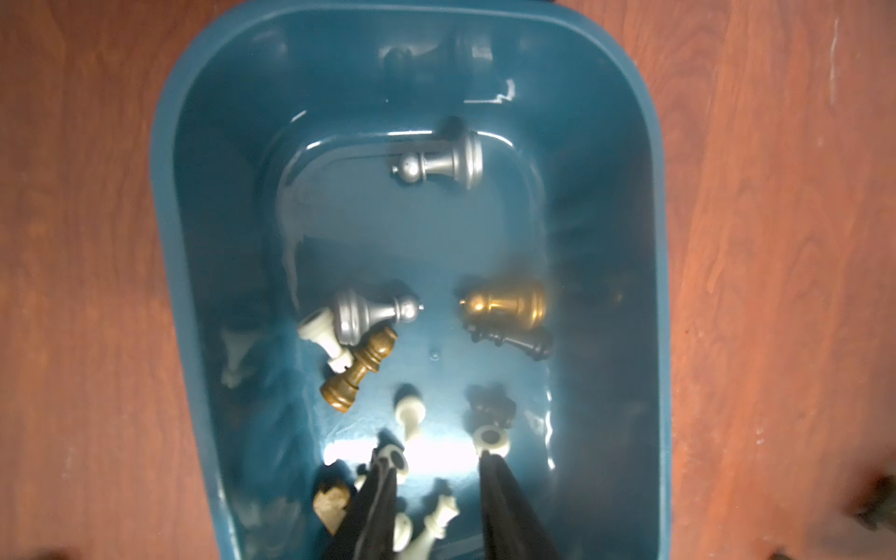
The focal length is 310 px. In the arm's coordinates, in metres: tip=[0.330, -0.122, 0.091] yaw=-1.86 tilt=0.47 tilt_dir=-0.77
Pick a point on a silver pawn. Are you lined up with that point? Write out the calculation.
Silver pawn: at (359, 313)
Going straight down, the gripper lands at: (411, 377)
Error right in the image ≈ -0.025 m
Error up in the image ≈ 0.035 m
Image right, in the arm's axes = (cos(yaw), sin(yaw)) = (cos(-1.86), sin(-1.86)) = (-0.285, -0.958)
Image up, in the arm's axes = (-sin(yaw), cos(yaw)) = (0.958, -0.285)
Move = error right × image right + error up × image up = -0.025 × (-0.285, -0.958) + 0.035 × (0.958, -0.285) = (0.041, 0.014) m
Target = tip + move = (0.330, -0.122) + (0.041, 0.014) = (0.371, -0.108) m
Distance to move = √(0.041² + 0.014²) = 0.043 m
Lined up (within 0.02 m)? 0.043 ≥ 0.02, so no
